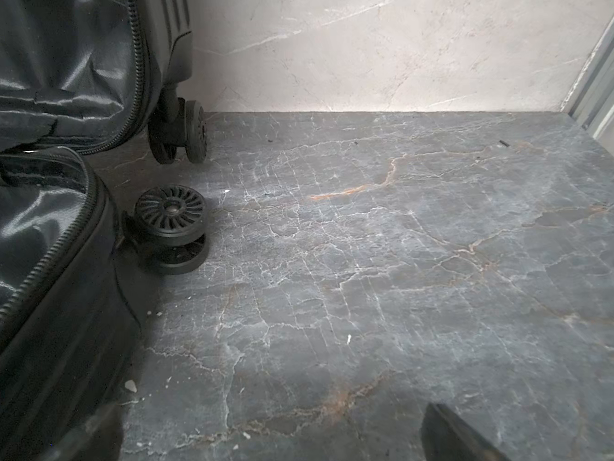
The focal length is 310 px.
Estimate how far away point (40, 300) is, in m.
0.113
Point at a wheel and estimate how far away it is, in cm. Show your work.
Position in the image: (171, 207)
Opposite edges: (135, 217), (205, 214)
Apparent span = sqrt((205 - 135)^2 + (217 - 214)^2) = 70 px
True span ≈ 4.8 cm
Distance from the camera = focal length * true span / apparent span = 310 * 4.8 / 70 = 21.3 cm
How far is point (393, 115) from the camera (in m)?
0.385
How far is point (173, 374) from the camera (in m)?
0.188
